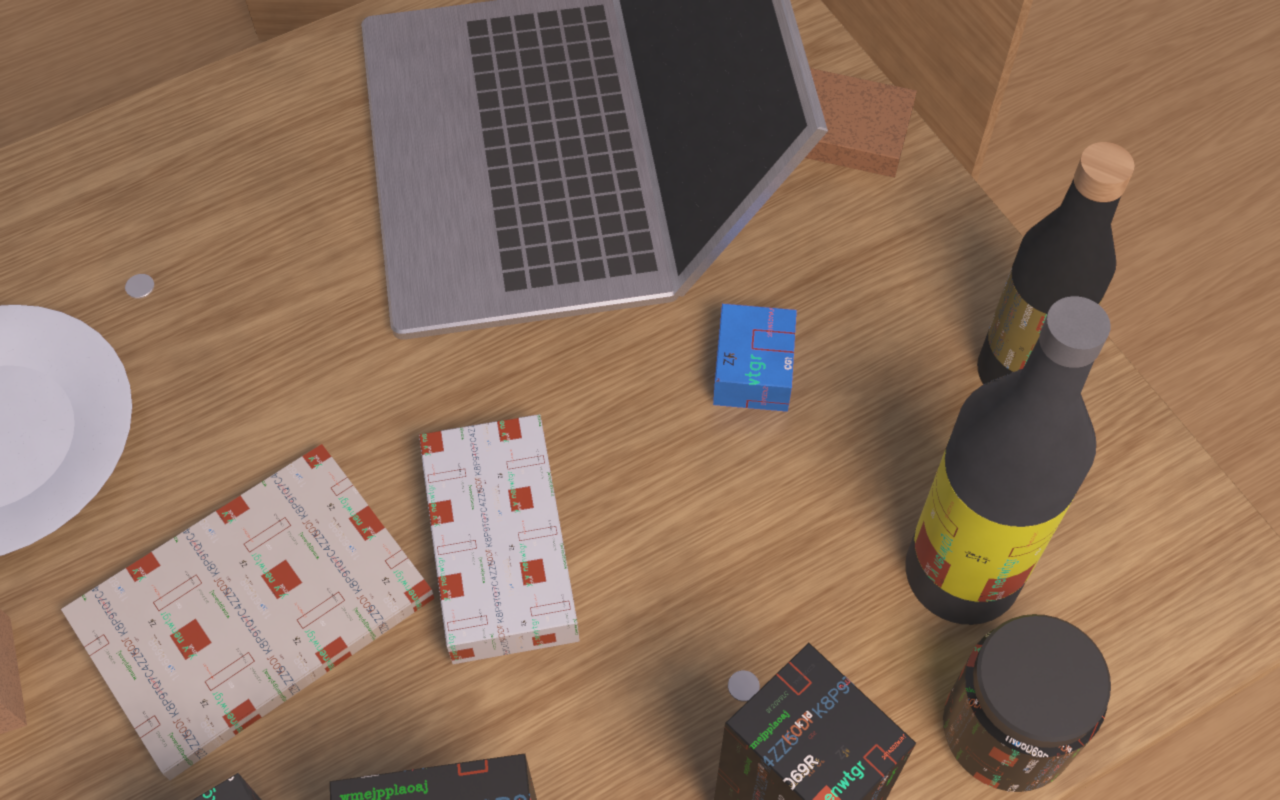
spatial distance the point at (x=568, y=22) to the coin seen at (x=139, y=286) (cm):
39.3
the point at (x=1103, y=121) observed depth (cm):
203.2
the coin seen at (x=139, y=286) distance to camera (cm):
108.8
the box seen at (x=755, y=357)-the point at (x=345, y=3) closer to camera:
box seen at (x=755, y=357)
